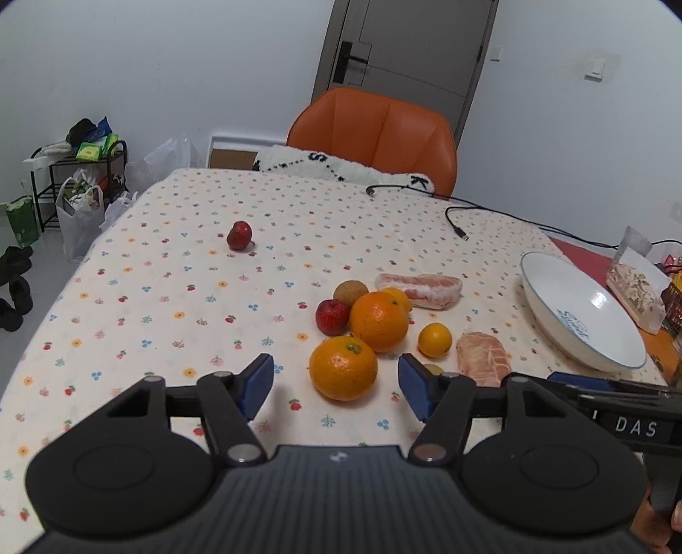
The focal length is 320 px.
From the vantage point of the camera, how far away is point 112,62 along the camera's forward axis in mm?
1027

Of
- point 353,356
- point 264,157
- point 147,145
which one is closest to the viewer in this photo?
point 353,356

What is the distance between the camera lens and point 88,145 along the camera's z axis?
3.664ft

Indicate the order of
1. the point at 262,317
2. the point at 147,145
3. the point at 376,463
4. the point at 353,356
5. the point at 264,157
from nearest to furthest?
the point at 376,463, the point at 353,356, the point at 262,317, the point at 264,157, the point at 147,145

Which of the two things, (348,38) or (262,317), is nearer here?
(262,317)

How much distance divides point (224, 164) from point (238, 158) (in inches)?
3.06

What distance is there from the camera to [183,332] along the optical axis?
192 millimetres

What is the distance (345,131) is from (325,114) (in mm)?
73

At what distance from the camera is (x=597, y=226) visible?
0.801m

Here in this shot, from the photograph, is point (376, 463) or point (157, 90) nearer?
point (376, 463)

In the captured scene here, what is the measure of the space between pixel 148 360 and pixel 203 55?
164.3 cm

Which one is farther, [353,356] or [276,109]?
[276,109]

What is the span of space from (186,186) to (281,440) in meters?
0.356

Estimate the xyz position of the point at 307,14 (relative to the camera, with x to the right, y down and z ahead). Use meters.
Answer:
(-0.149, -1.321, 1.124)

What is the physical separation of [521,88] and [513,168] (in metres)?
0.418

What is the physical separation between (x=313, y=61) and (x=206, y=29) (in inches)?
23.01

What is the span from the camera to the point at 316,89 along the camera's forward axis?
1381mm

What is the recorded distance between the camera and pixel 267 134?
58.99 inches

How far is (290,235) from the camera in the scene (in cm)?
32.2

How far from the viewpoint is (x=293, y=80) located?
4.403 ft

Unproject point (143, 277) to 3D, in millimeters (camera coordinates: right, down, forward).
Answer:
(-158, -6, 223)

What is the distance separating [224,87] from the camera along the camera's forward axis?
129.4 centimetres

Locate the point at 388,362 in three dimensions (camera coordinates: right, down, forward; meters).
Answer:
(0.035, 0.054, 0.212)
